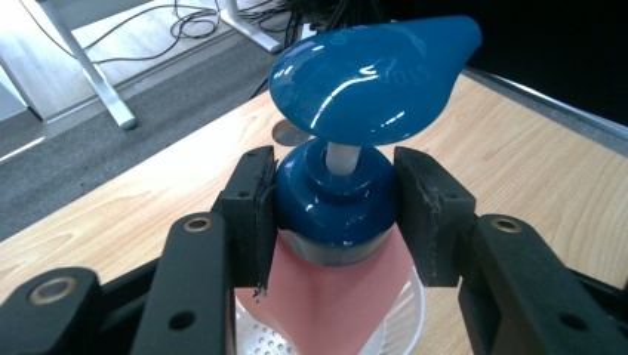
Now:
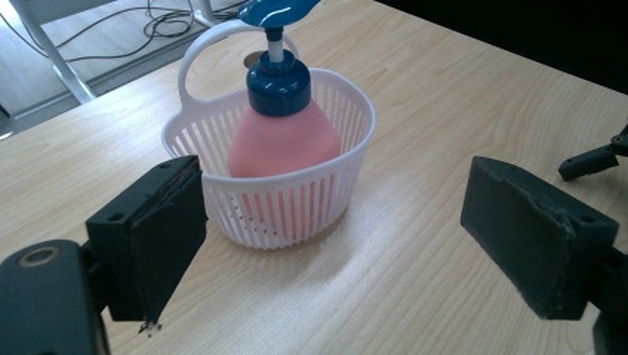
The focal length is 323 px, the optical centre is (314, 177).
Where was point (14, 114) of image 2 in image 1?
[46, 118]
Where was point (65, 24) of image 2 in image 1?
[95, 25]
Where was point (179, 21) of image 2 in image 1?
[206, 21]
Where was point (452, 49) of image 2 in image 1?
[503, 123]
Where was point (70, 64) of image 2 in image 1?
[99, 66]
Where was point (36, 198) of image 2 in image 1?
hidden
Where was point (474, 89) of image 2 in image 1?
[528, 183]
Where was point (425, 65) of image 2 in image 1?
[472, 146]
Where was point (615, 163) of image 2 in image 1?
out of view
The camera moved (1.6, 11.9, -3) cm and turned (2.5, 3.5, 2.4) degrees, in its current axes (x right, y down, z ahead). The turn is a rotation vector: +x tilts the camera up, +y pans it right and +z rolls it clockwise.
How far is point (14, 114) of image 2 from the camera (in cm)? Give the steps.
Match in image 1: (46, 118)
Lens distortion: small
Corrected for the turn = (46, 118) rotated by (-2.5, -3.5, -2.4) degrees = (11, 142)
Parallax in y = 142 − 114 = 28 px
Pixels from centre = 142 − 177 = -35 px
Depth = (focal length × move down − pixels from centre × move ahead) / parallax = (323 × 11.9 − (-35) × (-3)) / 28 = (3843.7 − 105) / 28 = 3738.7 / 28 = 133.5 cm
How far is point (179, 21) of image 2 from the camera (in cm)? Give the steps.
Match in image 1: (206, 21)
Lens distortion: small
Corrected for the turn = (206, 21) rotated by (-2.5, -3.5, -2.4) degrees = (180, 40)
Parallax in y = 40 − 21 = 19 px
Pixels from centre = 40 − 177 = -137 px
Depth = (focal length × move down − pixels from centre × move ahead) / parallax = (323 × 11.9 − (-137) × (-3)) / 19 = (3843.7 − 411) / 19 = 3432.7 / 19 = 180.7 cm
